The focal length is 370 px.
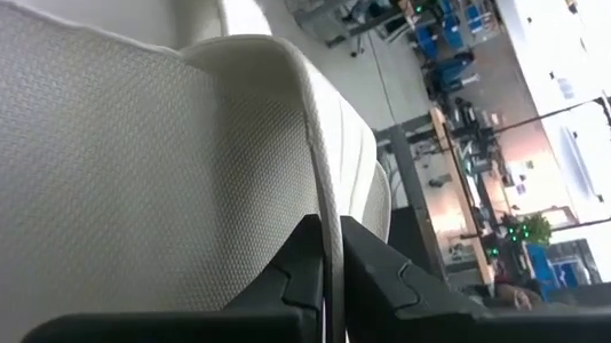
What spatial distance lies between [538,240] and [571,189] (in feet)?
7.413

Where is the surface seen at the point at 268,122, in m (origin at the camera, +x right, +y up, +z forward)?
(-0.014, 0.018, 0.136)

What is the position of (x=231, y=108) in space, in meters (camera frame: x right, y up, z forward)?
(-0.027, 0.023, 0.134)

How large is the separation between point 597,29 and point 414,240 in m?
3.607

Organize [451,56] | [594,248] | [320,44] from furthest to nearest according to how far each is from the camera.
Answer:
[451,56], [594,248], [320,44]

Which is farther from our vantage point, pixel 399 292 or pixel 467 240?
pixel 467 240

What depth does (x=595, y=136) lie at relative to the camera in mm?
4056

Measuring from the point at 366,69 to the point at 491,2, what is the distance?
81.65 inches

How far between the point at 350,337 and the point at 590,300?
295.1 centimetres

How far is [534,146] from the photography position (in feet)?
14.441

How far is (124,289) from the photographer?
0.113 m

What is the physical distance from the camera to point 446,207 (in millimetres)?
2917

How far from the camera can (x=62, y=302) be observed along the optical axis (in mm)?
105

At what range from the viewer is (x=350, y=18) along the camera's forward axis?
3453 mm

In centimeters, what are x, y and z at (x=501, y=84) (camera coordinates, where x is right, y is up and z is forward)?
(249.7, 111.6, 472.8)

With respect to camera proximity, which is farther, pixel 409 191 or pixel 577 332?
pixel 409 191

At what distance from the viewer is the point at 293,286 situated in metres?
0.065

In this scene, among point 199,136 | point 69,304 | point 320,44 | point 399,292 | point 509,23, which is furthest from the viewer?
point 509,23

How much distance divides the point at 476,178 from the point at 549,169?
2.035 meters

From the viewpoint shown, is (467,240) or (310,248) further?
(467,240)

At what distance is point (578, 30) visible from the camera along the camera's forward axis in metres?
4.141

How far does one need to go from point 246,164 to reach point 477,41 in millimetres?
5583

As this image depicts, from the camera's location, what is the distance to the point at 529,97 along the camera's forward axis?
452.9cm
